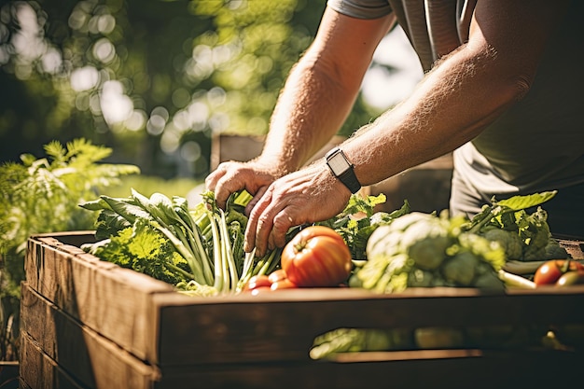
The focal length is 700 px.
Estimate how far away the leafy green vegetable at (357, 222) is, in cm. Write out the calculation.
Opposite edges: (407, 200), (352, 258)
Actual size ≈ 30.6 cm
Apparent size = √((407 - 352)² + (258 - 200)²) = 80 px
Depth = focal length · actual size / apparent size = 700 · 30.6 / 80 = 267.8 cm
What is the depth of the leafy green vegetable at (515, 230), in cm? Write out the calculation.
Opposite edges: (464, 228), (567, 257)
Actual size ≈ 37.3 cm
Apparent size = √((567 - 464)² + (257 - 228)²) = 107 px
Depth = focal length · actual size / apparent size = 700 · 37.3 / 107 = 244.0 cm
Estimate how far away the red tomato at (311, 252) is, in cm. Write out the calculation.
Opposite edges: (281, 256), (351, 256)
Actual size ≈ 21.0 cm
Apparent size = 351 - 281 = 70 px
Depth = focal length · actual size / apparent size = 700 · 21.0 / 70 = 210.0 cm
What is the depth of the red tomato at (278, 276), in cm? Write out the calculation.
Opposite edges: (268, 278), (285, 273)
Actual size ≈ 5.7 cm
Apparent size = √((285 - 268)² + (278 - 273)²) = 18 px
Depth = focal length · actual size / apparent size = 700 · 5.7 / 18 = 221.7 cm
